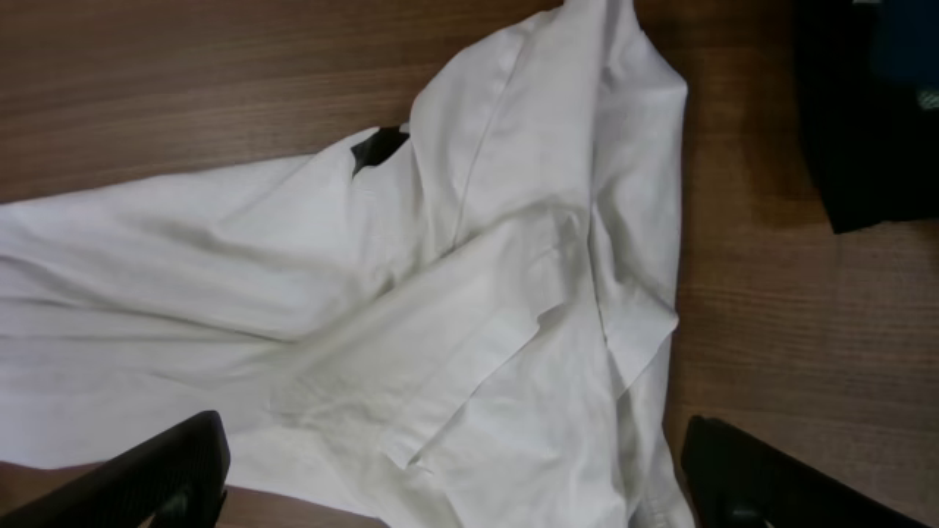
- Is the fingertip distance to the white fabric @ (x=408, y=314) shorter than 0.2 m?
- yes
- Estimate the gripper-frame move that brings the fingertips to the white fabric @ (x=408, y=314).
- Move 3.1 cm left, 5.9 cm down and 14.6 cm forward.
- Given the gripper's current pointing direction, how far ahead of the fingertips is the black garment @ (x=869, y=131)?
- Around 11.6 cm forward.
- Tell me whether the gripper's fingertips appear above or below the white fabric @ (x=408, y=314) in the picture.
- The gripper's fingertips appear below the white fabric @ (x=408, y=314) in the picture.
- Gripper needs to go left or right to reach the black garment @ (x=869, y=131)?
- Right, I think.
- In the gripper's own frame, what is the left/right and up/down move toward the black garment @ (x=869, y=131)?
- It's 15.6 cm right and 4.2 cm up.
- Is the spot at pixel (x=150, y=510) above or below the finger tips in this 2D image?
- The spot at pixel (x=150, y=510) appears below the finger tips in the 2D image.
